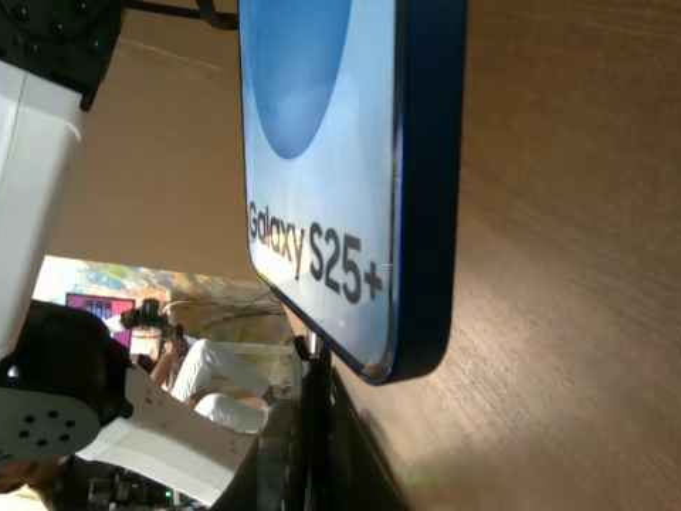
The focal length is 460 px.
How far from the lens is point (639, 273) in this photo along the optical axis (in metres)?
0.311

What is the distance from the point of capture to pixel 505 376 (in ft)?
1.311

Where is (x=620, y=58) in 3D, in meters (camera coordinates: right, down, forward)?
(0.203, -0.143, 0.340)

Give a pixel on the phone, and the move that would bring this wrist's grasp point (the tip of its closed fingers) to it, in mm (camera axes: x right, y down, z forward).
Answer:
[339, 169], offset (4, -46, -31)

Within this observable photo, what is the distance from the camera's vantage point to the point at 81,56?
0.216m

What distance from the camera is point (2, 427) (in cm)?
28.5

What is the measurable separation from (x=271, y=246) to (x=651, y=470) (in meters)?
0.310

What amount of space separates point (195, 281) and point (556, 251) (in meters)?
2.539

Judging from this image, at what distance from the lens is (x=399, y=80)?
4.9 cm

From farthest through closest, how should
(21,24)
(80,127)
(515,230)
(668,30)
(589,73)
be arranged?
(515,230) → (589,73) → (668,30) → (80,127) → (21,24)

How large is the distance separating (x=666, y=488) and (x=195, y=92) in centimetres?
80.0

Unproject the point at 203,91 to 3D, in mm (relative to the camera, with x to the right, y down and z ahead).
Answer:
(-240, -287, 794)

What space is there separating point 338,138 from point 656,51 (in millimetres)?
354

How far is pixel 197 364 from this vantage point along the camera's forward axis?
199.1 cm

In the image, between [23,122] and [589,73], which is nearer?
[23,122]

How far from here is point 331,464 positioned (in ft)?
0.218

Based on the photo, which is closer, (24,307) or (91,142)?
(24,307)

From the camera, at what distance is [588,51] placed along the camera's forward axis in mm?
365
